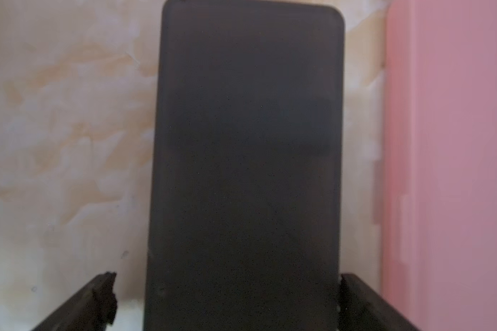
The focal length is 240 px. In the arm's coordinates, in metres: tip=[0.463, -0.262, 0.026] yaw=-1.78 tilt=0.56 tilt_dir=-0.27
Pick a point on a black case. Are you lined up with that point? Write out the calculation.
Black case: at (242, 271)
Going straight down, the gripper lands at: (223, 287)
Offset right in the picture: about 0.006 m
Offset up in the picture: about 0.010 m
Picture right, in the arm's axes = (cos(yaw), sin(yaw)) = (cos(-1.78), sin(-1.78)) = (-0.208, -0.978)
Picture up, in the arm's axes = (-sin(yaw), cos(yaw)) = (0.978, -0.208)
Move = offset right * picture right + offset up * picture up = 0.006 * (-0.208, -0.978) + 0.010 * (0.978, -0.208) = (0.009, -0.008) m
New position = tip + move = (0.463, -0.262) + (0.009, -0.008) = (0.472, -0.270) m
Distance to move = sqrt(0.009^2 + (-0.008)^2) = 0.012 m
Lined up (within 0.02 m)? 0.012 < 0.02, so yes
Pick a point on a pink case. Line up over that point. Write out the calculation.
Pink case: at (474, 225)
Going straight down, the gripper lands at: (223, 287)
Offset right in the picture: about 0.100 m
Offset up in the picture: about 0.022 m
Picture right, in the arm's axes = (cos(yaw), sin(yaw)) = (cos(-1.78), sin(-1.78)) = (-0.208, -0.978)
Picture up, in the arm's axes = (-sin(yaw), cos(yaw)) = (0.978, -0.208)
Move = offset right * picture right + offset up * picture up = 0.100 * (-0.208, -0.978) + 0.022 * (0.978, -0.208) = (0.001, -0.102) m
New position = tip + move = (0.463, -0.262) + (0.001, -0.102) = (0.464, -0.364) m
Distance to move = sqrt(0.001^2 + (-0.102)^2) = 0.102 m
Already lined up (within 0.02 m)? 0.102 >= 0.02, so no
